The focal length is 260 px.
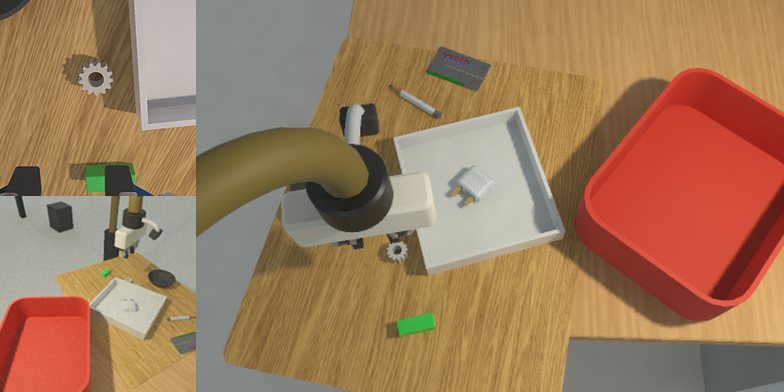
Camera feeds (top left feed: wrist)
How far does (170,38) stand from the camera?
19.9cm

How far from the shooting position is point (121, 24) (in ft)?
0.648

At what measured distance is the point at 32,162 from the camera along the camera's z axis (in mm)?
244

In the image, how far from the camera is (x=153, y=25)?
7.69 inches

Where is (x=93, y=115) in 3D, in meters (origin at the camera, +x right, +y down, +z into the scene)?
(-0.004, 0.015, 0.227)

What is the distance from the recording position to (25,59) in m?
0.207

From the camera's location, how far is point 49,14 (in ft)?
0.636

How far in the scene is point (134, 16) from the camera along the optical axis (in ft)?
0.562

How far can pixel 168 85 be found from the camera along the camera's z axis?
21.4 centimetres

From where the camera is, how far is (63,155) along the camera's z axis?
0.794ft
